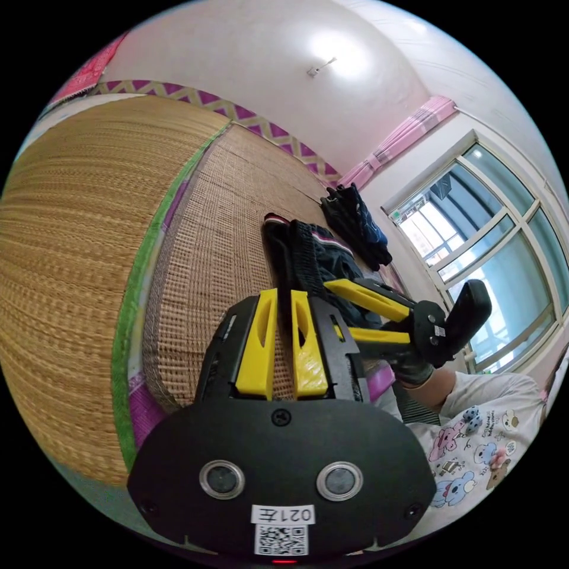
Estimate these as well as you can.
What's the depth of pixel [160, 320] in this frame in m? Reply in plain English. Judging by eye, pixel [160, 320] is 0.157 meters from the camera.
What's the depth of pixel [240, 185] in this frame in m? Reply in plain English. Judging by eye, pixel [240, 185] is 0.424 meters from the camera.
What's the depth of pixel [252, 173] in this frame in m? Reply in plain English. Judging by eye, pixel [252, 173] is 0.529 meters from the camera.
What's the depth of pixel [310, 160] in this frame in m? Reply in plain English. Judging by eye, pixel [310, 160] is 1.765 meters from the camera.
